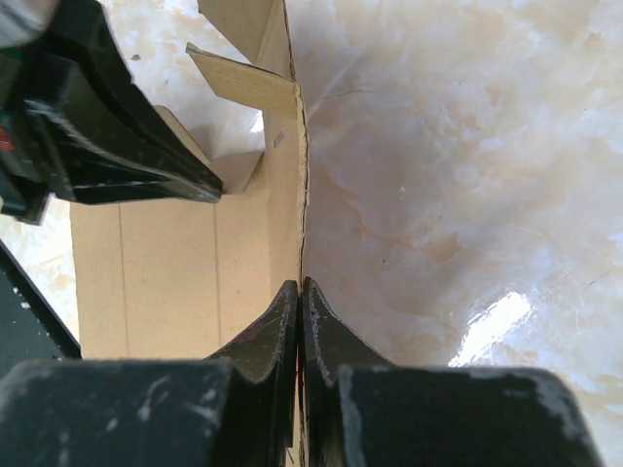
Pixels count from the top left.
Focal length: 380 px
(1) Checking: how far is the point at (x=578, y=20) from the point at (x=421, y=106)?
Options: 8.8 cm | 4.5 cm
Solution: 8.8 cm
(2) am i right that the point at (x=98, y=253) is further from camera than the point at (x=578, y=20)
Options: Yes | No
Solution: Yes
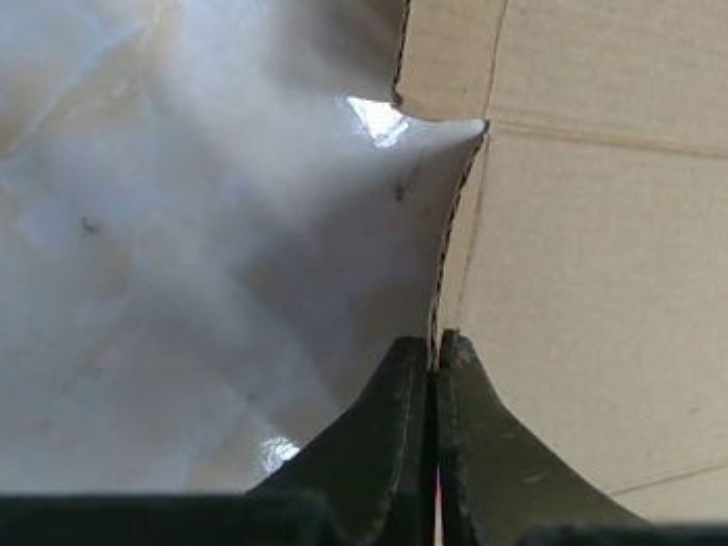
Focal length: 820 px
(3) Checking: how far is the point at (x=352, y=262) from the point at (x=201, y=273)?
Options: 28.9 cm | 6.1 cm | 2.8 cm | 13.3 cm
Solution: 2.8 cm
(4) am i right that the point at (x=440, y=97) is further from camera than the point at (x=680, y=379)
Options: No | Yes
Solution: No
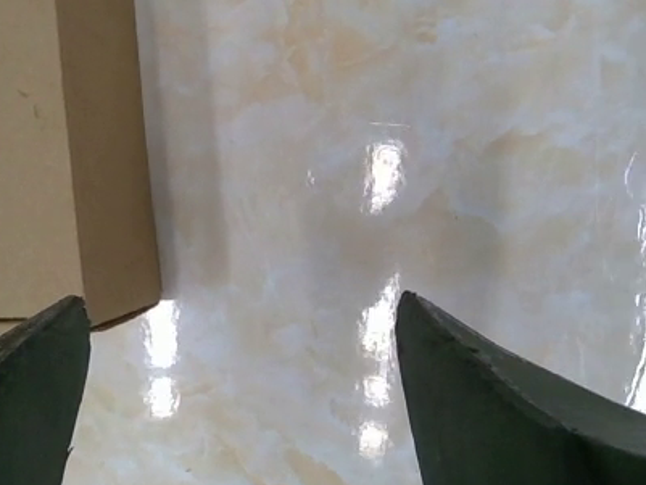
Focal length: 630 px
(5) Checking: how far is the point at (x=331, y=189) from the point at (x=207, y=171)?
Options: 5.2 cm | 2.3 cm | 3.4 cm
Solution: 5.2 cm
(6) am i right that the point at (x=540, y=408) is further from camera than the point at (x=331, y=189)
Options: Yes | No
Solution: No
